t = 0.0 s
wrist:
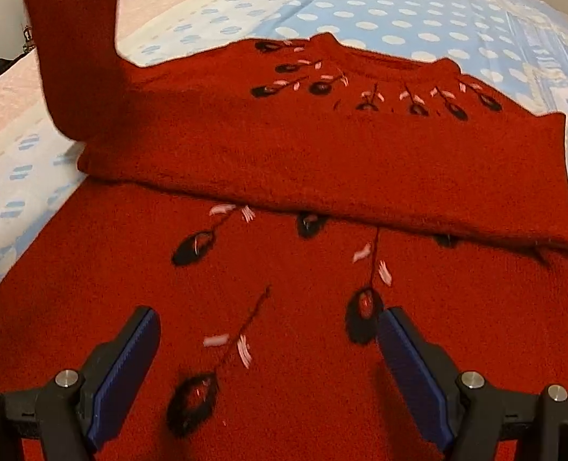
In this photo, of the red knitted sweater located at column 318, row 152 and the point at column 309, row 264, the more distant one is the red knitted sweater located at column 318, row 152.
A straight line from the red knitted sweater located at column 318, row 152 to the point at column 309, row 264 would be 8.8 cm long.
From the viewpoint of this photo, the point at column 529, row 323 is 13.6 cm away.
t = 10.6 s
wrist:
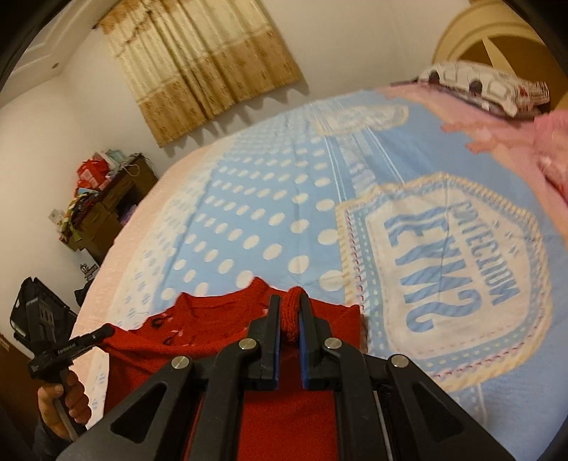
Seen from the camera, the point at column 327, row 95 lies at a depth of 148.3 cm.
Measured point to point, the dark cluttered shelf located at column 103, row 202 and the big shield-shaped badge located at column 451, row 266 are 219.0 cm apart.
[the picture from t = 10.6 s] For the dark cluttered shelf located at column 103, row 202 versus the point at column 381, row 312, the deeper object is the dark cluttered shelf located at column 103, row 202.
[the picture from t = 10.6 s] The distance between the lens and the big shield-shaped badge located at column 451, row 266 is 20.4 cm.
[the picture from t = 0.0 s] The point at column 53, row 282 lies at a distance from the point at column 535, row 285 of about 28.4 cm.
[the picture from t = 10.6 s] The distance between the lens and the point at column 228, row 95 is 143.4 cm.
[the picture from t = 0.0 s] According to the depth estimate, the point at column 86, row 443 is 5.1 cm from the camera.
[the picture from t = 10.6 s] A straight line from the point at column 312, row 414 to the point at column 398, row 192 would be 32.2 cm long.
